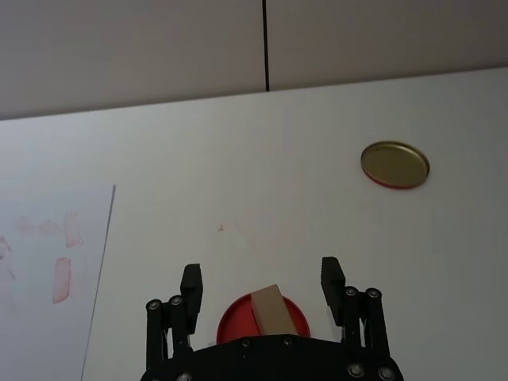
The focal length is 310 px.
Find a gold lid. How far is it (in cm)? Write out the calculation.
Position in the image: (394, 164)
Endpoints: (360, 165), (429, 165)
Span in pixels = 429 - 360 = 69 px
Physical span ≈ 6.7 cm
Depth = focal length × physical span / span in pixels = 310 × 6.7 / 69 = 30.1 cm
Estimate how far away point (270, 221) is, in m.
0.283
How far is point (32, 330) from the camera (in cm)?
23.5
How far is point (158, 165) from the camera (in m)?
0.330
